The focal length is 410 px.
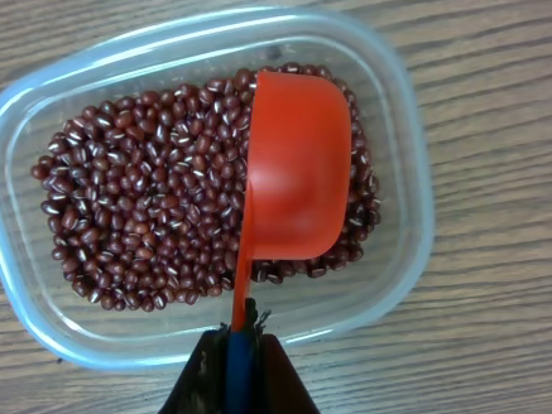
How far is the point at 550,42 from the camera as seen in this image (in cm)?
20.6

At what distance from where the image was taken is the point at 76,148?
0.535 feet

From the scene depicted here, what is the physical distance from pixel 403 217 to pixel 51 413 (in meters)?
0.233

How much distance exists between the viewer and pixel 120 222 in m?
0.172

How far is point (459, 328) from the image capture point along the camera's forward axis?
23.1cm

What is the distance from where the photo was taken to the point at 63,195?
0.544 ft

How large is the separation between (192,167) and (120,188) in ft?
0.105

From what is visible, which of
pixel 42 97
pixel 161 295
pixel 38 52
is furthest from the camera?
pixel 38 52

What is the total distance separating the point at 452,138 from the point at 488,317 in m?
0.100

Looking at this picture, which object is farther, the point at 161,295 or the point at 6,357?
the point at 6,357

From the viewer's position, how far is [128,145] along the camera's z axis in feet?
0.544

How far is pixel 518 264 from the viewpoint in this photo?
22.5cm

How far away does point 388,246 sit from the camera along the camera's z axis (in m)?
0.222

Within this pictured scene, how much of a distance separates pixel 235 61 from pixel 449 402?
221 mm

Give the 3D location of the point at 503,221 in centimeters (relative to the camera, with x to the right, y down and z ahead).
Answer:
(11.8, 0.8, 22.1)

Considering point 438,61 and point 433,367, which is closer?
point 438,61

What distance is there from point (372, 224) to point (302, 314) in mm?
79

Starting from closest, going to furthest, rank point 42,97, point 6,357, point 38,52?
1. point 42,97
2. point 38,52
3. point 6,357

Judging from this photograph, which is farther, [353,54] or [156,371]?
[156,371]

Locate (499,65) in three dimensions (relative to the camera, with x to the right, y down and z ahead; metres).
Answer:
(0.110, -0.070, 0.207)

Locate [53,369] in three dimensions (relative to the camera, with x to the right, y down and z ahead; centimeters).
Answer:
(-13.0, 9.5, 23.1)

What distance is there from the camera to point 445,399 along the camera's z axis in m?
0.238

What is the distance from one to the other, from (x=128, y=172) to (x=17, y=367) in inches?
6.09
